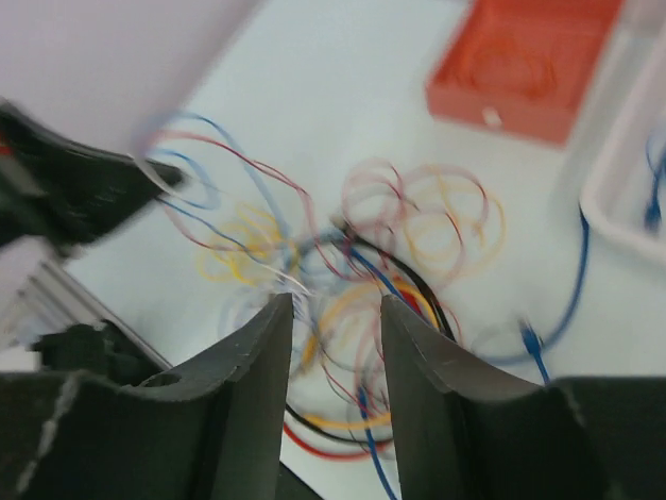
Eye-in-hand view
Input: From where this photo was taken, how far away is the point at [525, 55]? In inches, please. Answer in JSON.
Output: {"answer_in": 22.1}
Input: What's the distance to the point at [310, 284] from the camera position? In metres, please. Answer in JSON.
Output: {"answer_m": 0.545}
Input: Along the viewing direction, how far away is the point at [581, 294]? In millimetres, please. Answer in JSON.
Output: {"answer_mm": 442}
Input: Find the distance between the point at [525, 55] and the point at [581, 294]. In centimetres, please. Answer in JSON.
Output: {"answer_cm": 33.6}
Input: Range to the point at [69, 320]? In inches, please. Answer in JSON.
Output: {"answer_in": 25.7}
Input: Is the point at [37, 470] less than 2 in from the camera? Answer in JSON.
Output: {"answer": true}
